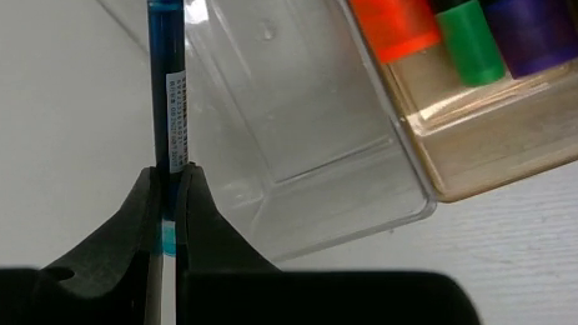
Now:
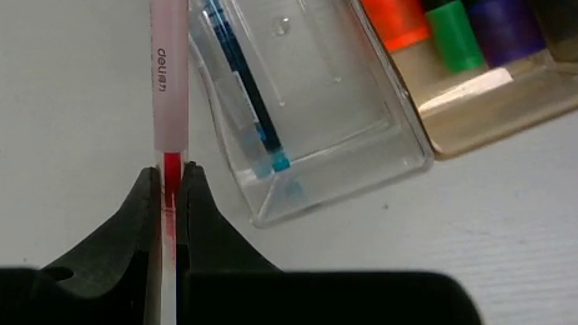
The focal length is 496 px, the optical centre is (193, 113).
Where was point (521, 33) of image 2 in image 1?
[552, 35]
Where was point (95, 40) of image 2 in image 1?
[64, 48]
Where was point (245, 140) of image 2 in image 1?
[228, 155]
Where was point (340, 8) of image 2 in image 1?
[335, 7]
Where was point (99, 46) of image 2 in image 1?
[69, 55]
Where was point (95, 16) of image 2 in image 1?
[63, 22]
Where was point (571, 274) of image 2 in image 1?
out of view
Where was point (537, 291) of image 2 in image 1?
out of view
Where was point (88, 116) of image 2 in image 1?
[62, 130]
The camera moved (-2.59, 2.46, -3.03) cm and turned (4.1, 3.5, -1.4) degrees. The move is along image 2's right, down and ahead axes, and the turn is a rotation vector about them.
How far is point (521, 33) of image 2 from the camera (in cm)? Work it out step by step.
Match in image 1: (552, 35)
Lens distortion: too large to triangulate
Estimated depth ≈ 22.6 cm
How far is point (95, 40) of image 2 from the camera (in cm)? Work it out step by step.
Match in image 1: (64, 48)
Lens distortion: small
With the camera's turn undone = (64, 48) rotated by (-4.1, -3.5, 1.4) degrees = (33, 79)
Shift in x = 33 - 95 = -62 px
Pixels from centre = 33 - 193 = -160 px
Depth = (focal length * move right - pixels from centre * move ahead) / shift = (496 * (-2.59) - (-160) * (-3.03)) / (-62) = (-1284.64 - 484.8) / (-62) = -1769.44 / (-62) = 28.5 cm
